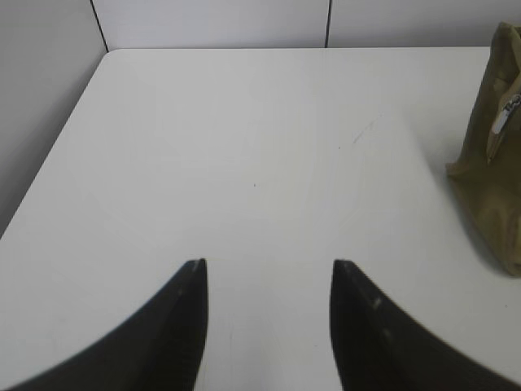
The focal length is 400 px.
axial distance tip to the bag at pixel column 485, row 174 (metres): 0.296
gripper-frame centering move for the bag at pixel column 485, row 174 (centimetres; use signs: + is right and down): 22.8, 6.7
